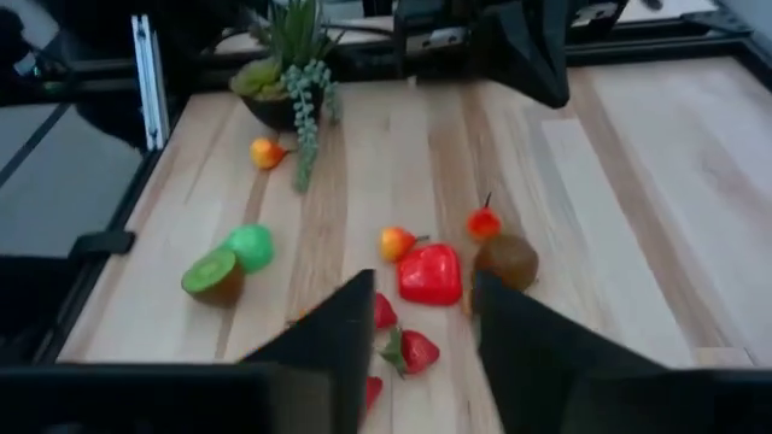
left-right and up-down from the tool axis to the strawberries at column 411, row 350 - Right by 7 mm, down by 128 mm.
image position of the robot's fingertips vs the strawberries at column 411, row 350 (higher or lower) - Higher.
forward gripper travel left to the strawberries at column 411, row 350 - 129 mm.
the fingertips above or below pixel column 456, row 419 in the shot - Above.
